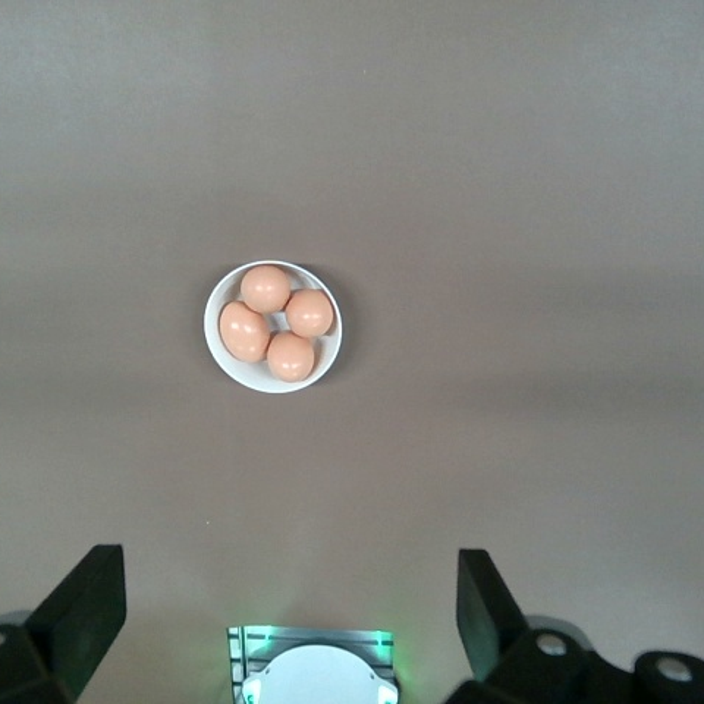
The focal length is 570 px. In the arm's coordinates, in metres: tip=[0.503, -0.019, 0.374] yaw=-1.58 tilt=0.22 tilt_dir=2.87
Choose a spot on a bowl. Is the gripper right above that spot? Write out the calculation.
Bowl: pixel (273, 324)
Going straight down, the gripper lands at: (340, 286)
Gap right in the image ≈ -0.061 m
Gap up in the image ≈ -0.032 m
Image right, in the arm's axes = (cos(yaw), sin(yaw)) = (cos(-1.58), sin(-1.58)) = (-0.009, -1.000)
Image up, in the arm's axes = (-sin(yaw), cos(yaw)) = (1.000, -0.009)
Move = gap right × image right + gap up × image up = -0.061 × (-0.009, -1.000) + (-0.032) × (1.000, -0.009) = (-0.031, 0.061) m
New position = tip + move = (0.503, -0.019) + (-0.031, 0.061) = (0.472, 0.042) m
Distance to move = √((-0.031)² + 0.061²) = 0.068 m
Lined up (within 0.02 m)? 0.068 ≥ 0.02, so no
